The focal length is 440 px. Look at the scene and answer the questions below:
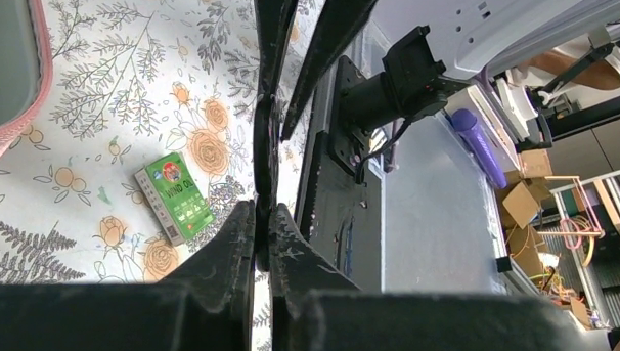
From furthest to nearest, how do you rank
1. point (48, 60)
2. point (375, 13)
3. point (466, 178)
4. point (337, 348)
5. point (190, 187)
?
point (466, 178) > point (375, 13) > point (190, 187) > point (48, 60) > point (337, 348)

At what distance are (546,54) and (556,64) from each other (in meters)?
0.071

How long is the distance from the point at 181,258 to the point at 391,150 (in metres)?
0.418

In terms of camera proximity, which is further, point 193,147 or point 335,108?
point 335,108

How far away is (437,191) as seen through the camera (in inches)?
29.70

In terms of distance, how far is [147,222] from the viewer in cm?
29.3

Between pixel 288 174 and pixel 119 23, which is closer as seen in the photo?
pixel 119 23

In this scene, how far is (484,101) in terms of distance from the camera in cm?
103.0

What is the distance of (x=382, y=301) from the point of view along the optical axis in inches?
1.36

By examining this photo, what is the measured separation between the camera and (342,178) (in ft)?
1.698

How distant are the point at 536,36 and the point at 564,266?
3.874 metres

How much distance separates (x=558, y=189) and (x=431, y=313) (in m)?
4.853

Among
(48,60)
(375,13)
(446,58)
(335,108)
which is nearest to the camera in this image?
(48,60)

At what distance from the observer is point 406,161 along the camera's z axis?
0.697 metres

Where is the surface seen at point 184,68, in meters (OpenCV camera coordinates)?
(-0.110, -0.095, 0.375)

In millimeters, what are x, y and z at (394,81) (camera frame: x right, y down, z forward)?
(97, -110, 519)

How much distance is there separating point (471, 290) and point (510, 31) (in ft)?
1.393

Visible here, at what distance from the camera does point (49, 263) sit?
23.2 centimetres

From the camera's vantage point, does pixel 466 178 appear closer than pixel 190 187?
No

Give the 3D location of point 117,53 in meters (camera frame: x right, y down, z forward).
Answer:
(-0.148, -0.093, 0.320)

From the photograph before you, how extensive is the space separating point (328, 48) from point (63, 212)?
0.185 m

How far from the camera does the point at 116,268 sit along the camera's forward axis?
263 millimetres

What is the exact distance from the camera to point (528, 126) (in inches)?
64.90
